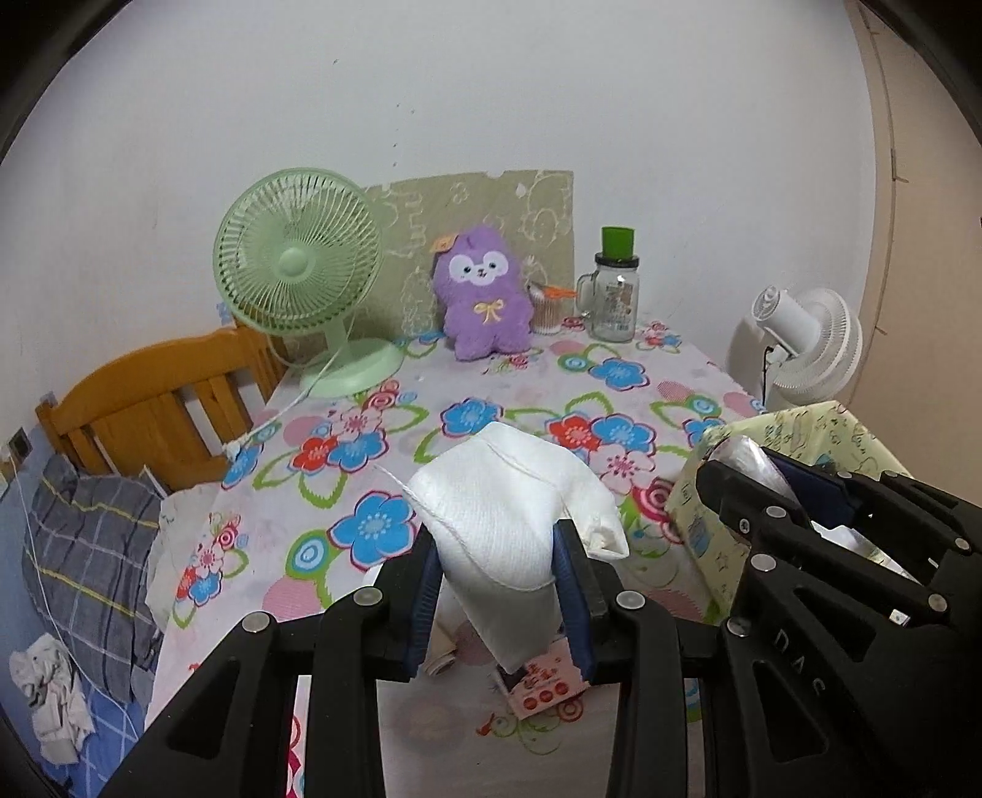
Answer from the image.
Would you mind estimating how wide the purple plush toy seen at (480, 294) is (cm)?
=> 13.4 cm
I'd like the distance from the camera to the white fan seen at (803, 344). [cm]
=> 60.0 cm
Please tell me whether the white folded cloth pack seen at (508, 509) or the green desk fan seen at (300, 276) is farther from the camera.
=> the green desk fan
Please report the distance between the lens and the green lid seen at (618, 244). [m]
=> 0.502 m
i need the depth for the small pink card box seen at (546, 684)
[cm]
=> 19.5 cm
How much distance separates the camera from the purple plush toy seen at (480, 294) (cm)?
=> 53.4 cm
